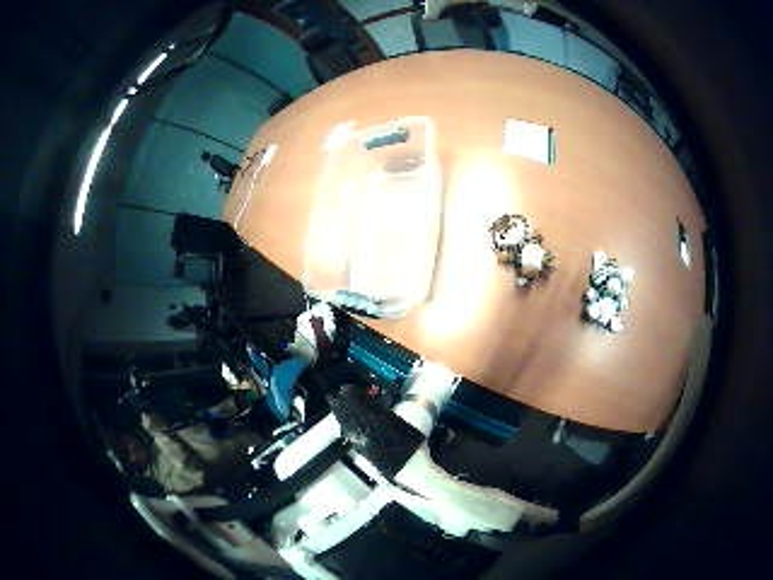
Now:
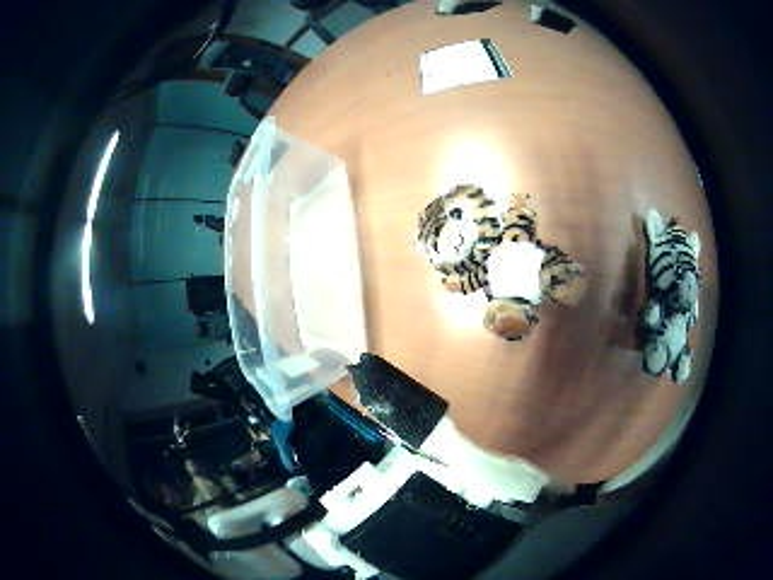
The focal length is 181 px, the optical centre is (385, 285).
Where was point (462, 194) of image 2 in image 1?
[519, 218]
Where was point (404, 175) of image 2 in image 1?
[480, 194]
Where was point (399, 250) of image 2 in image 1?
[468, 234]
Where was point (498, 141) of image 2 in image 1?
[534, 198]
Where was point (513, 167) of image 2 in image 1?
[537, 213]
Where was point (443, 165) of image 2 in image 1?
[504, 198]
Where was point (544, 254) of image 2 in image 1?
[544, 252]
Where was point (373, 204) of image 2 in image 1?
[455, 202]
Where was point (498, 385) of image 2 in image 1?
[510, 319]
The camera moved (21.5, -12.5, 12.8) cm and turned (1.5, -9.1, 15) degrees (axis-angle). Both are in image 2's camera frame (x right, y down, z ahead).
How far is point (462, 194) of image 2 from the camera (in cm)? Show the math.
Match in image 1: (519, 218)
Lens distortion: too large to triangulate
Estimated depth ≈ 15.4 cm
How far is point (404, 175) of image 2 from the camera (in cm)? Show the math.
Match in image 1: (480, 194)
Lens distortion: too large to triangulate
Estimated depth ≈ 25.4 cm
